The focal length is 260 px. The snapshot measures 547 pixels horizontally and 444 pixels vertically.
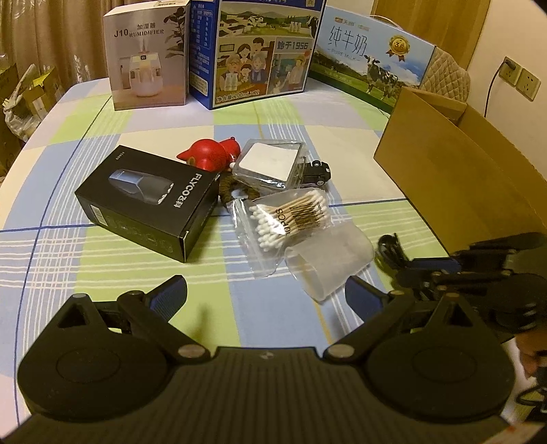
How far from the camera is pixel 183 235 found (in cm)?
18.9

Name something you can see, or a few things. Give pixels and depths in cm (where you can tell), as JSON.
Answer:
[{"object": "small black toy car", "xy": [316, 172], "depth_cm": 28.6}, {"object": "clear case", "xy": [270, 163]}, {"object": "black FLYCO box", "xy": [149, 200], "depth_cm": 20.1}, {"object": "humidifier box", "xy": [147, 55], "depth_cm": 30.3}, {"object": "red toy", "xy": [209, 155], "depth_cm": 25.8}, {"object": "checked tablecloth", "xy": [103, 266], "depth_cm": 19.8}]

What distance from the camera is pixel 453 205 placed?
0.24m

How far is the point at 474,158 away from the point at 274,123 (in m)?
0.29

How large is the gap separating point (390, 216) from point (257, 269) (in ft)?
0.60

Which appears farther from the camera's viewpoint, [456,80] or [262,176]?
[456,80]

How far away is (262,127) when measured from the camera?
37.4cm

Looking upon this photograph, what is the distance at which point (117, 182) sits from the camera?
207 millimetres

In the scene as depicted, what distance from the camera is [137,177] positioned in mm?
214

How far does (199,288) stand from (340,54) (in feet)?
1.84

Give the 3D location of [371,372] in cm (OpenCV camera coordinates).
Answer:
(2.5, 3.7, 5.0)

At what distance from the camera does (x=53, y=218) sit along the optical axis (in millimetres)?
216

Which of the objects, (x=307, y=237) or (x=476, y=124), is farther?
(x=476, y=124)

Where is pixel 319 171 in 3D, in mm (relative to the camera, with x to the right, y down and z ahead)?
(59, -53, 287)

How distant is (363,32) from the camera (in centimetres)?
41.6

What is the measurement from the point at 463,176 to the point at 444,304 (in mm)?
226

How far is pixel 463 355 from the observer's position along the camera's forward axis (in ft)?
0.15

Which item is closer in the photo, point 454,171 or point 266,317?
point 266,317
